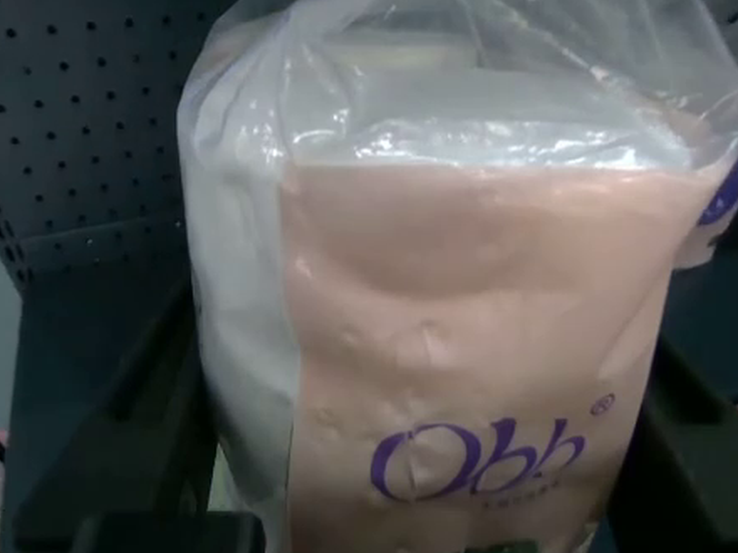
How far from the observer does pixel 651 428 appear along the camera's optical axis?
8.7 cm

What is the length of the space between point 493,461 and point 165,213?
464 mm

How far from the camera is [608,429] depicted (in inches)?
3.37

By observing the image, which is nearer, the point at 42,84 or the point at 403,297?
the point at 403,297

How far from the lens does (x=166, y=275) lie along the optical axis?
49.1 centimetres

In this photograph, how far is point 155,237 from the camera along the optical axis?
1.651 feet

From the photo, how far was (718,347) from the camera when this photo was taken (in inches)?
18.38

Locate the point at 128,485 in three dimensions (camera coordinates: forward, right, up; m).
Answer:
(0.073, -0.032, -0.028)

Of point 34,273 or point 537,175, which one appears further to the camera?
point 34,273

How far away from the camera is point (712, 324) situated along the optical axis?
0.487 metres

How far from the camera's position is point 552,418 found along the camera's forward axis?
3.21 inches

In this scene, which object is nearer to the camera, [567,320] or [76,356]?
[567,320]

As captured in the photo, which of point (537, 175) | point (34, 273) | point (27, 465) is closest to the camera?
point (537, 175)

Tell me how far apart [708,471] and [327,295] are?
0.059m

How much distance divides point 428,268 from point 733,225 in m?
0.658

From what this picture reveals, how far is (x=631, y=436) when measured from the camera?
9.2cm

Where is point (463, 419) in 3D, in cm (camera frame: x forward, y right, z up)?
(7.8, 1.4, -2.0)

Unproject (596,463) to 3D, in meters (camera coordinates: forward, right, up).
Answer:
(0.088, 0.036, -0.030)

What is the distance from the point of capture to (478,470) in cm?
8.3

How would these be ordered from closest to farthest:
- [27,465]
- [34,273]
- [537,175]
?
[537,175]
[27,465]
[34,273]

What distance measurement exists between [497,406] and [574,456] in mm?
18

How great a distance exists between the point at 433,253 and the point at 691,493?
4.9 centimetres
